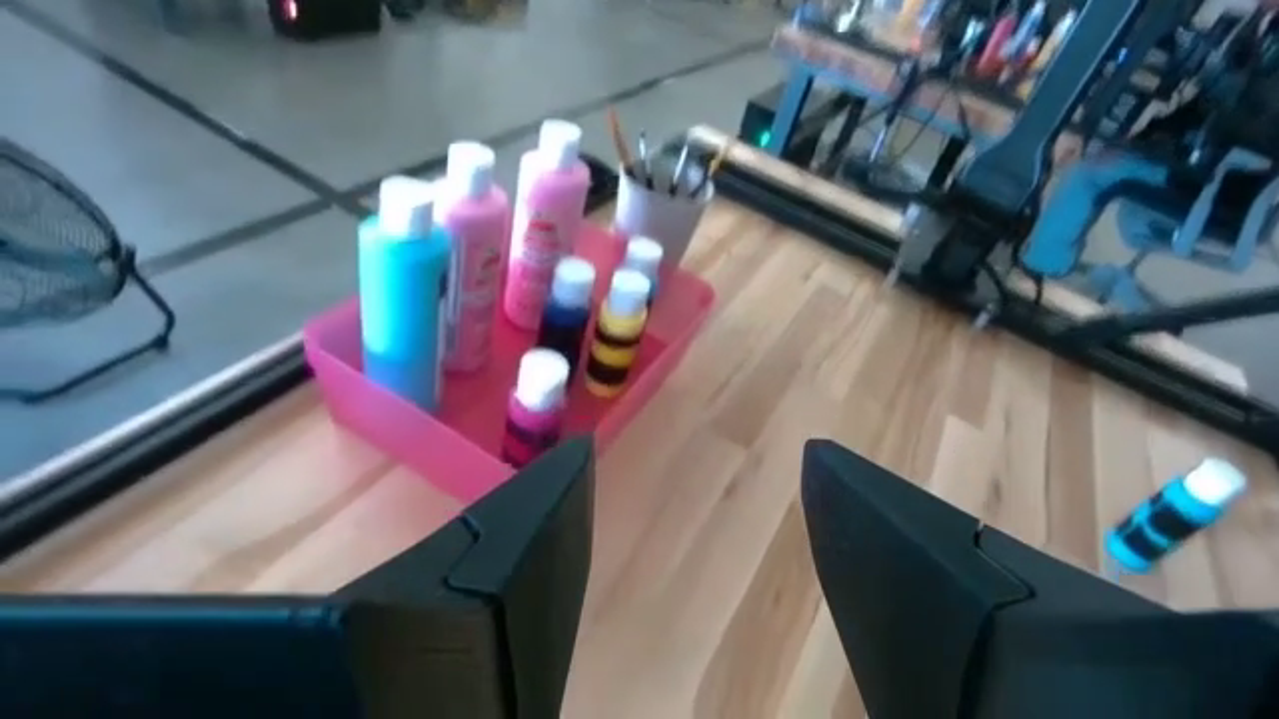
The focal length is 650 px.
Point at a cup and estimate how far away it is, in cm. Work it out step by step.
Location: (660, 208)
Endpoints: (620, 182), (698, 221)
Apparent span = √((698 − 620)² + (221 − 182)²) = 87 px
Real span ≈ 7.5 cm
Distance from the camera = focal length × real span / apparent span = 650 × 7.5 / 87 = 56.0 cm
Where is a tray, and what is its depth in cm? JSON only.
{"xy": [446, 442], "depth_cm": 35.9}
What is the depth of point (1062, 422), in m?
0.61
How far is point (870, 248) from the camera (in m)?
0.77
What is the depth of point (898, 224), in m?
0.83
